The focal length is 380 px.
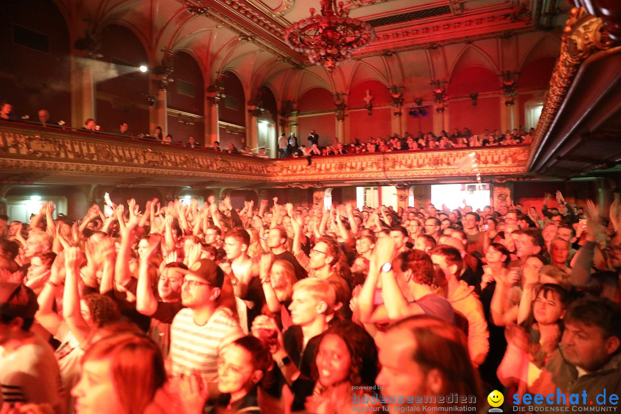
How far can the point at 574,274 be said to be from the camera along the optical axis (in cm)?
290

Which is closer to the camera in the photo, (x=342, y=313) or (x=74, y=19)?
(x=342, y=313)

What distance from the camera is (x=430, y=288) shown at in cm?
268

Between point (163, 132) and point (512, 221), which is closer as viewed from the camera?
point (512, 221)

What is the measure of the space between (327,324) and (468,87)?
19.3 m

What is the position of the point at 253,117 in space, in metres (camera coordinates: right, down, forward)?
(-3.01, -4.70, 19.94)

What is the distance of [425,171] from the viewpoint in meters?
15.2

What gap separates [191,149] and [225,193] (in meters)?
4.28

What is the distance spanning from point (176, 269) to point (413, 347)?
83.3 inches

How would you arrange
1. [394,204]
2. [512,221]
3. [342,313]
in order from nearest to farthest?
[342,313] → [512,221] → [394,204]

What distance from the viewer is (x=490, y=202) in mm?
17484

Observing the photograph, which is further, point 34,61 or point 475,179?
point 475,179

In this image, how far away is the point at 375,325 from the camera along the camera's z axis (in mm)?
2537

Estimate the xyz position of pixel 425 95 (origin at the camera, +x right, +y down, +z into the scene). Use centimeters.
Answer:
(589, -574, 1945)

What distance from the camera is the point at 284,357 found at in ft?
7.56

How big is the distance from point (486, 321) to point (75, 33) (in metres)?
14.8

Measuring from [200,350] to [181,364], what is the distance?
171mm

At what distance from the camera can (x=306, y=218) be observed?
8.92 metres

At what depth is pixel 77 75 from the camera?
42.0 feet

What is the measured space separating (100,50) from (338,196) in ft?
41.0

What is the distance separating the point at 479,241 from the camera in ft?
21.3

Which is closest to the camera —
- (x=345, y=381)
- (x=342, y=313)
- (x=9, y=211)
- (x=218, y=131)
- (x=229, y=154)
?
(x=345, y=381)

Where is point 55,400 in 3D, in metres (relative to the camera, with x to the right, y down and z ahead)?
(-1.31, 1.00, 1.95)
